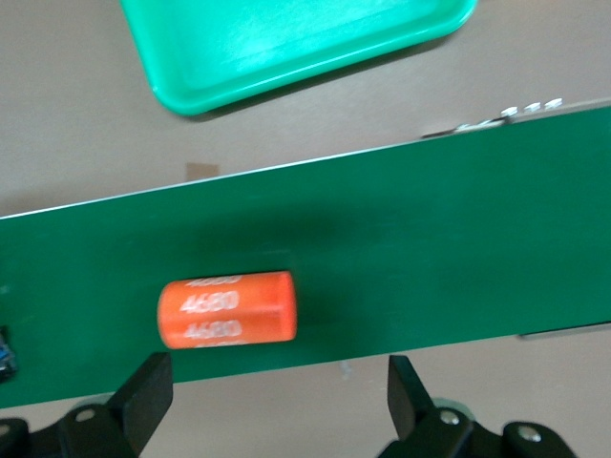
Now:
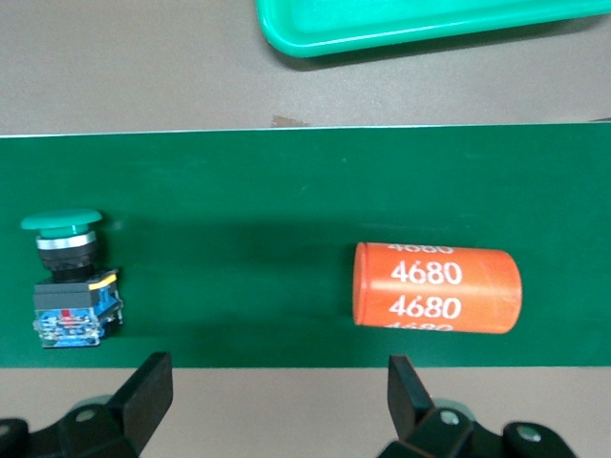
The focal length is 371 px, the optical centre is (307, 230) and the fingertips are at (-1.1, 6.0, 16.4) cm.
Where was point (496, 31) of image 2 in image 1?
[356, 64]
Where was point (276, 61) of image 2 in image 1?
[180, 117]
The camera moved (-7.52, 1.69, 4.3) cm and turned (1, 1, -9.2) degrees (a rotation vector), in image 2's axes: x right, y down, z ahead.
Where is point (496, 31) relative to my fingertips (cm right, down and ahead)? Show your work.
In image 1: (356, 64)
Lens distortion: small
Corrected for the turn = (356, 64) rotated by (-1, -1, 9.2) degrees = (374, 81)
Parallax in x = 374 - 496 = -122 px
Pixels from centre = 374 - 307 = 67 px
Depth = (focal length * move right - pixels from centre * move ahead) / parallax = (371 * (-7.52) - 67 * 4.3) / (-122) = (-2789.92 - 288.1) / (-122) = -3078.02 / (-122) = 25.2 cm
Right of the camera ≈ 13.0 cm
Down from the camera ≈ -13.7 cm
Offset = (right, down, depth) - fingertips = (13.0, -13.7, 25.2) - (-1.1, 6.0, 16.4) = (14.1, -19.7, 8.8) cm
Between the fingers? no
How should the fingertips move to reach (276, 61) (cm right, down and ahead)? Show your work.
In image 1: (180, 117)
Lens distortion: small
Corrected for the turn = (180, 117) rotated by (-1, -1, 9.2) degrees = (193, 104)
Parallax in x = 193 - 276 = -83 px
Pixels from centre = 193 - 307 = -114 px
Depth = (focal length * move right - pixels from centre * move ahead) / parallax = (371 * (-7.52) - (-114) * 4.3) / (-83) = (-2789.92 - (-490.2)) / (-83) = -2299.72 / (-83) = 27.7 cm
Right of the camera = (x - centre x) * depth / focal length = (276 - 307) * 27.7 / 371 = -2.3 cm
Down from the camera = (y - centre y) * depth / focal length = (61 - 230) * 27.7 / 371 = -12.6 cm
Offset = (right, down, depth) - fingertips = (-2.3, -12.6, 27.7) - (-1.1, 6.0, 16.4) = (-1.2, -18.6, 11.3) cm
Between the fingers? no
